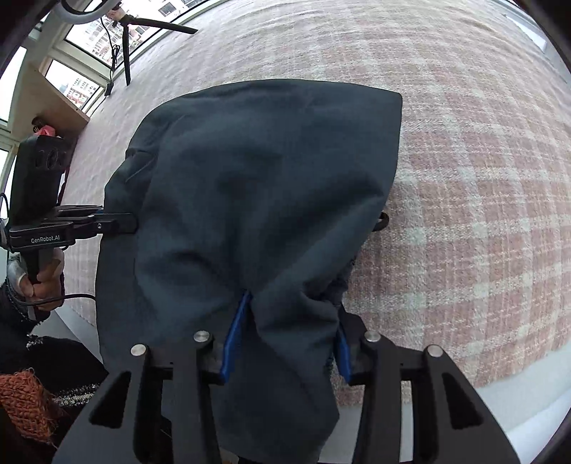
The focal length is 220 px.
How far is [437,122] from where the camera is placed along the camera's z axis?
117mm

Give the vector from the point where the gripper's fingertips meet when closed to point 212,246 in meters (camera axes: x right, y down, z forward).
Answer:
(-0.048, -0.031, 0.005)

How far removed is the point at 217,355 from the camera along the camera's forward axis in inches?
2.86

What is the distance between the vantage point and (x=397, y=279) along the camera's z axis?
0.121 m

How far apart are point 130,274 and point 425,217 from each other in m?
0.228

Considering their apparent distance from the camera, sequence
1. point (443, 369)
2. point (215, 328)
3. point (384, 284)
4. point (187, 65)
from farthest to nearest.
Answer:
point (187, 65)
point (384, 284)
point (215, 328)
point (443, 369)

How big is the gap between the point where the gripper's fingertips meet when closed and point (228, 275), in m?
0.039

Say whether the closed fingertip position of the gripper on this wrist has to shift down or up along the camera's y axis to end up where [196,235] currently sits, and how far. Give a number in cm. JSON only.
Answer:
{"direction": "up", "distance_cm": 3.9}

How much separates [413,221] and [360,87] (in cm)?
10.3

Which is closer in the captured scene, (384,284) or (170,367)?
(170,367)

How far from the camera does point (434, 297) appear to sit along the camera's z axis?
0.362 feet

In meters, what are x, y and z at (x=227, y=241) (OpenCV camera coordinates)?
(-0.036, 0.002, 0.132)

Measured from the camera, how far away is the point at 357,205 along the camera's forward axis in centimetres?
10.6

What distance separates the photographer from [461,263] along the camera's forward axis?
0.346ft

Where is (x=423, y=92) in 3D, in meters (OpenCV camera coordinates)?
(0.110, -0.116, 0.121)

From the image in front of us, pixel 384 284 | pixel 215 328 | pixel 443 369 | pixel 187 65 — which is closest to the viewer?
pixel 443 369

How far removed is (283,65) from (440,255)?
0.217 m

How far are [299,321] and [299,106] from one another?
0.137m

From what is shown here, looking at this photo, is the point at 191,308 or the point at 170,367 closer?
the point at 170,367

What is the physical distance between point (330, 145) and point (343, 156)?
1.1 centimetres

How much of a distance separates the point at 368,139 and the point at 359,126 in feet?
0.038

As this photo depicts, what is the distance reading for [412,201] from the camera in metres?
0.121

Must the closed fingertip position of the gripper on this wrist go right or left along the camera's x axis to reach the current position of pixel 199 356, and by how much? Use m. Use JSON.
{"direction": "left", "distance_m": 0.033}

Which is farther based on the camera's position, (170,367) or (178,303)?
(178,303)

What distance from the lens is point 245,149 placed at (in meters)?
0.132

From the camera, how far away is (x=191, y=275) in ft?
0.455

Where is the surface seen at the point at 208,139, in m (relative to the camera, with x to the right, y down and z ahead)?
(-0.056, -0.071, 0.141)
